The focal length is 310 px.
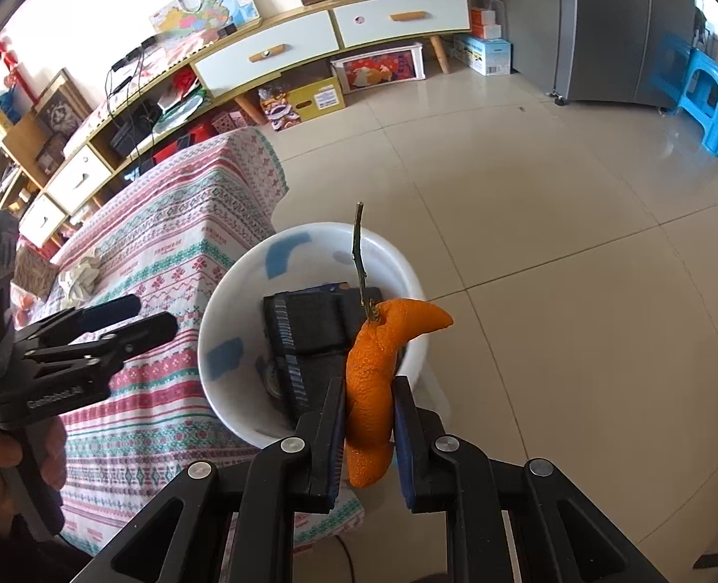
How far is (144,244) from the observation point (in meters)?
0.320

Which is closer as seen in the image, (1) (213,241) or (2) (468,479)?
(2) (468,479)

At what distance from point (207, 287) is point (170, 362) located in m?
0.081

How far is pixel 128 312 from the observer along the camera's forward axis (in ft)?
0.659

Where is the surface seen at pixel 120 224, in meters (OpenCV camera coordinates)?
(-0.384, -0.114, 0.377)

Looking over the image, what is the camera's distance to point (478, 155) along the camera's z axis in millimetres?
706

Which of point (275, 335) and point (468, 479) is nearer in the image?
point (468, 479)

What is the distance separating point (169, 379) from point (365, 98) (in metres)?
1.103

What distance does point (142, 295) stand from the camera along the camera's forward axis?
27.5cm

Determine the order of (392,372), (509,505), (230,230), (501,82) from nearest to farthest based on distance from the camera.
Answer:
(509,505) < (392,372) < (230,230) < (501,82)

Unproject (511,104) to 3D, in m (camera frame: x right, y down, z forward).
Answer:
(0.503, -0.639, 0.804)

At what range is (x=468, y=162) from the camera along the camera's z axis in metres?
0.699

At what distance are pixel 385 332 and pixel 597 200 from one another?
770mm

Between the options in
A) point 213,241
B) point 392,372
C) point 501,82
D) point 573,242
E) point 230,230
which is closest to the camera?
point 392,372

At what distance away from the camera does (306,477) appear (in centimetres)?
6.6

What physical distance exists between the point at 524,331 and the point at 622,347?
0.216 metres

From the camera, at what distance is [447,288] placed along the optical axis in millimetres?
553

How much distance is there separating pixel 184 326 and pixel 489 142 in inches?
32.79

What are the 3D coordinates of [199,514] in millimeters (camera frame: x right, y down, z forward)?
(-36, 48, 47)

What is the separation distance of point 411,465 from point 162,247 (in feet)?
1.172

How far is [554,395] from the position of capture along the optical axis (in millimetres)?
416

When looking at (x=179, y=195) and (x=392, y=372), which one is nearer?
(x=392, y=372)

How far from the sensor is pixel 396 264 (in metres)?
0.230
